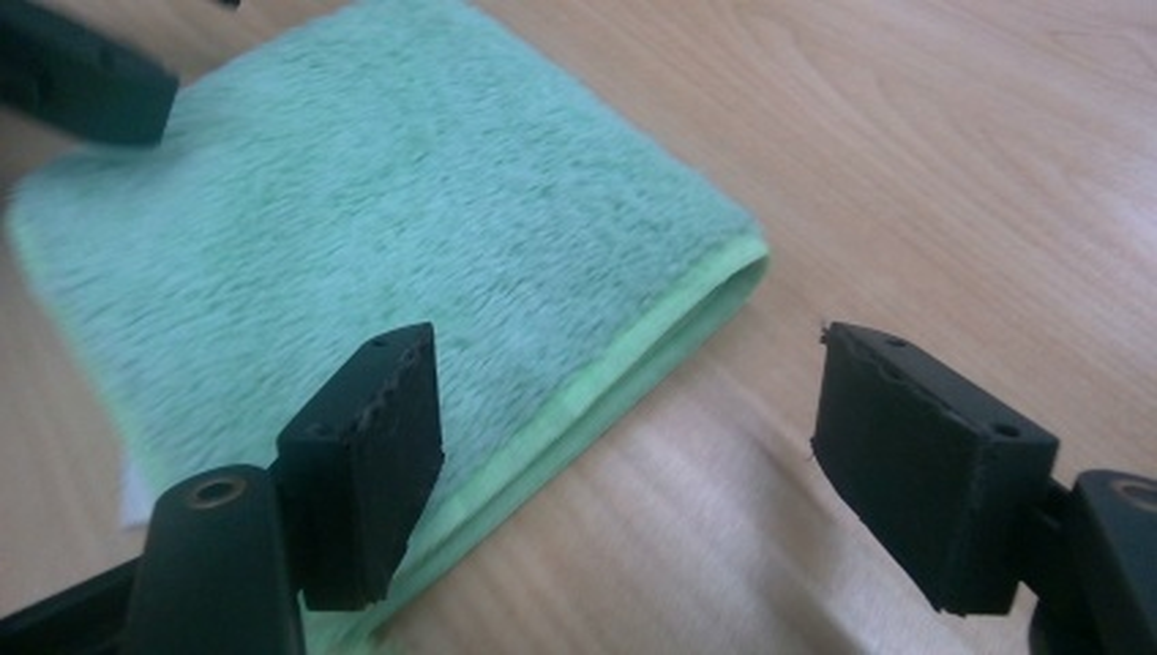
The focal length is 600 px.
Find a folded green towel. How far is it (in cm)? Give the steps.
Pixel: (369, 206)
Endpoints: (124, 503), (555, 69)
Span in the image = sqrt((555 - 124)**2 + (503 - 69)**2) = 612 px
Actual span ~ 13.8 cm
Depth = focal length * actual span / span in the image = 600 * 13.8 / 612 = 13.5 cm
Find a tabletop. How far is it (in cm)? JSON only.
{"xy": [956, 165], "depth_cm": 15.3}
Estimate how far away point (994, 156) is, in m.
0.15
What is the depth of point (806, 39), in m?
0.18
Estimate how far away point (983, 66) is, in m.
0.17
